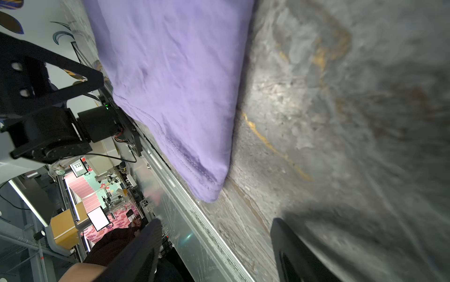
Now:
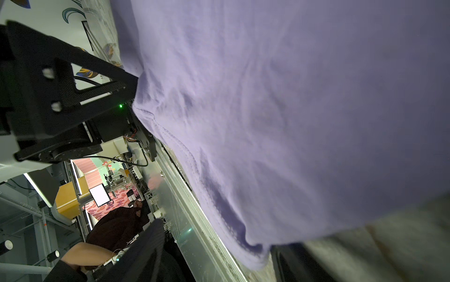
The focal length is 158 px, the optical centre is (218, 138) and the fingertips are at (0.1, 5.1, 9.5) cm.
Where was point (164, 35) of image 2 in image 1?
[123, 26]
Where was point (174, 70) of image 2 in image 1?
[133, 53]
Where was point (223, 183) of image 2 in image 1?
[181, 133]
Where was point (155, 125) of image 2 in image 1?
[130, 108]
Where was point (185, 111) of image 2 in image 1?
[143, 80]
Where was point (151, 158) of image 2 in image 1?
[137, 153]
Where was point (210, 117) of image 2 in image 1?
[154, 73]
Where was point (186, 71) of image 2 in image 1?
[140, 49]
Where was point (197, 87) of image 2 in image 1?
[148, 59]
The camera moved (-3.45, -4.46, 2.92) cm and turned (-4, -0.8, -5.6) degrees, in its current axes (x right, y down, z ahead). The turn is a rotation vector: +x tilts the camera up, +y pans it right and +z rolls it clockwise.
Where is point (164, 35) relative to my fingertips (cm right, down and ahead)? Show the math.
In image 1: (123, 26)
Lens distortion: small, but non-square pixels can throw off triangulation
Depth ≈ 8.2 cm
Right of the camera ≈ -2.8 cm
Down from the camera ≈ -5.0 cm
Offset = (right, down, depth) − fingertips = (-2.8, -5.0, 8.2) − (0.1, 5.1, 9.5) = (-2.9, -10.1, -1.3) cm
If I closed now, would that point be between the fingertips? no
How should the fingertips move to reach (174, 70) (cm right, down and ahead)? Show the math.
In image 1: (133, 53)
Lens distortion: small, but non-square pixels can throw off triangulation
Depth ≈ 8.9 cm
Right of the camera ≈ -2.5 cm
Down from the camera ≈ -3.5 cm
Offset = (right, down, depth) − fingertips = (-2.5, -3.5, 8.9) − (0.1, 5.1, 9.5) = (-2.6, -8.6, -0.6) cm
If I closed now, would that point be between the fingertips? no
